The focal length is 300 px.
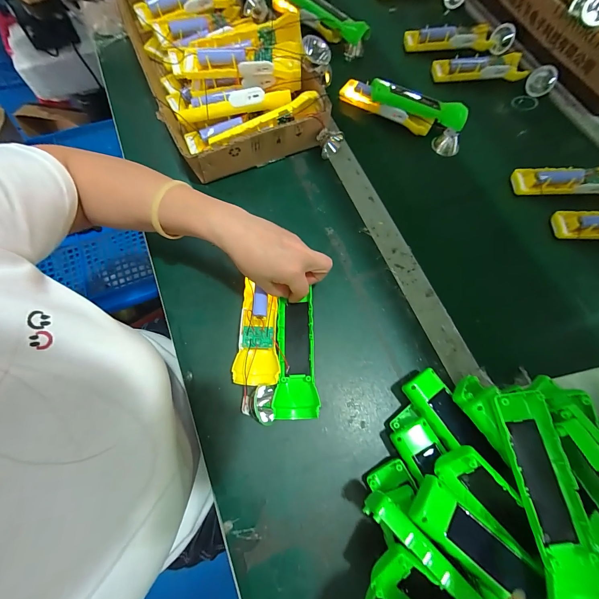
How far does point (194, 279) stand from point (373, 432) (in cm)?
29.2

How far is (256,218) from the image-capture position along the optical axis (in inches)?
12.30

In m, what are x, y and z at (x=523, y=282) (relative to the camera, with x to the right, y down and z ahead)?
(0.373, -0.028, 0.493)

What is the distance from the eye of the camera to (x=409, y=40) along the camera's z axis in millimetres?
560

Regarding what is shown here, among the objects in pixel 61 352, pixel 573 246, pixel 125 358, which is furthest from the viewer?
pixel 573 246

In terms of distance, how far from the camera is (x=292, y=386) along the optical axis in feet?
1.132

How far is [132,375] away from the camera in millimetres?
241

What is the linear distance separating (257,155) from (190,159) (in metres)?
0.094

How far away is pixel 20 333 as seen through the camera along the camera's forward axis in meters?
0.189

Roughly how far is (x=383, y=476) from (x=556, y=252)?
1.367ft

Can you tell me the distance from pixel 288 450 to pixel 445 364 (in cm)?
21.4

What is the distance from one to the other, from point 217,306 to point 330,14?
22.99 inches

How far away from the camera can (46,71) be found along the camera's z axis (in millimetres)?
787

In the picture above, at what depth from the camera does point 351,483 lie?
32.0 cm

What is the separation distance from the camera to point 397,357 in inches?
14.40

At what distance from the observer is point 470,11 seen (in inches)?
25.00

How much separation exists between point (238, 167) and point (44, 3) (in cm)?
51.4

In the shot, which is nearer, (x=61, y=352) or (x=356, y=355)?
(x=61, y=352)

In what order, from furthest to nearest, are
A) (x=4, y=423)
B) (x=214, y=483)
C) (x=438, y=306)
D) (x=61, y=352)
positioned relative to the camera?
(x=438, y=306) > (x=214, y=483) > (x=61, y=352) > (x=4, y=423)

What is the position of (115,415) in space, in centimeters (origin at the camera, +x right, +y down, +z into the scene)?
(-13.7, 8.6, 22.0)

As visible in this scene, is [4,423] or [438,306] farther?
[438,306]

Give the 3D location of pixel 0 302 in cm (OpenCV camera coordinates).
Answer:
(-18.6, 0.2, 18.4)

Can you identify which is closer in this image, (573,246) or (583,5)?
(573,246)
